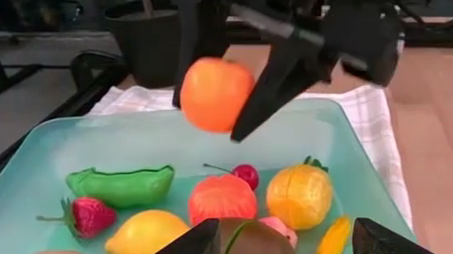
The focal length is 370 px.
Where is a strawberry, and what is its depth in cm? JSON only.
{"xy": [88, 215], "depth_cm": 27.7}
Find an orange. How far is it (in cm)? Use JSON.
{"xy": [217, 94], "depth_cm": 24.2}
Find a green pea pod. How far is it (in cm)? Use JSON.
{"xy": [120, 184], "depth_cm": 30.0}
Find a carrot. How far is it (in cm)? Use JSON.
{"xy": [327, 246], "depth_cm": 25.7}
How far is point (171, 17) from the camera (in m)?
0.468
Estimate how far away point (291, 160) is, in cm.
34.6
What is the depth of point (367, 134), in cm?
39.2
